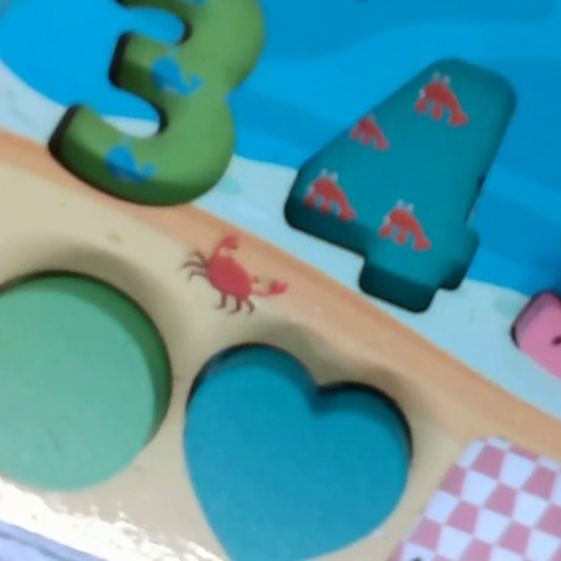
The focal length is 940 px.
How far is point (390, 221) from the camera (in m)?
0.148
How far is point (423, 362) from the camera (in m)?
0.148
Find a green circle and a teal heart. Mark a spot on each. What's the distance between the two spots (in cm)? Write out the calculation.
Green circle: at (59, 362), depth ~ 14.6 cm
Teal heart: at (297, 463), depth ~ 14.7 cm
Gap in the image plane ~ 4.0 cm
Depth gap = 14.7 - 14.6 = 0.1 cm
Total distance = sqrt(gap in the image plane**2 + depth gap**2) = sqrt(4.0**2 + 0.1**2) = 4.0 cm
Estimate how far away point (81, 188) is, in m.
0.147
